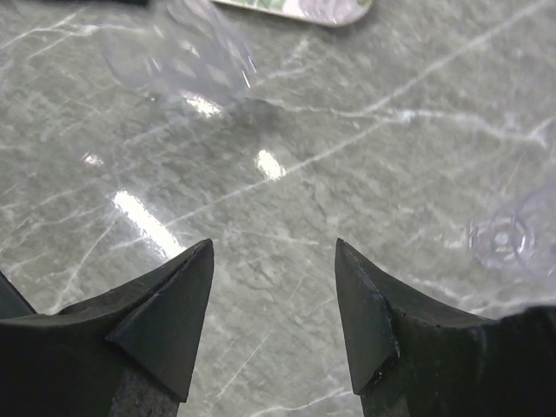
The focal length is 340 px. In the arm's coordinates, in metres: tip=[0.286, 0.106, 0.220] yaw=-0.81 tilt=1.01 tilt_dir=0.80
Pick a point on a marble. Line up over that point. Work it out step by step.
Marble: at (388, 128)
Spot straight below the gripper: (292, 251)
Error right in the picture ≈ 0.104 m
Error up in the picture ≈ 0.133 m
Picture right, in the arm's axes = (cos(yaw), sin(yaw)) = (cos(-0.81), sin(-0.81)) = (0.689, -0.724)
Picture up, in the arm's axes = (-sin(yaw), cos(yaw)) = (0.724, 0.689)
Move = error right · picture right + error up · picture up = 0.104 · (0.689, -0.724) + 0.133 · (0.724, 0.689) = (0.168, 0.016) m
Goal = tip + move = (0.286, 0.106) + (0.168, 0.016) = (0.454, 0.122) m
Length of the move = √(0.168² + 0.016²) = 0.169 m
Already lined up (within 0.02 m)? 0.169 ≥ 0.02, so no
